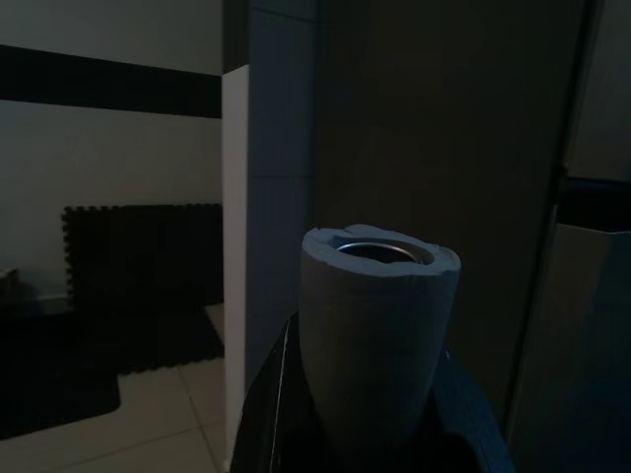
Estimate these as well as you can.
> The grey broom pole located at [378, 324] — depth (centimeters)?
5.9cm
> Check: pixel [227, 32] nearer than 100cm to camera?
yep
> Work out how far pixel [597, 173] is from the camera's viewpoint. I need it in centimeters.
32.8cm
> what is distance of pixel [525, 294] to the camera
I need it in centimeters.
37.5cm
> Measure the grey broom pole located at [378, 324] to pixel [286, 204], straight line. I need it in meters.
0.709m
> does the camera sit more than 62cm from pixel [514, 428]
nope
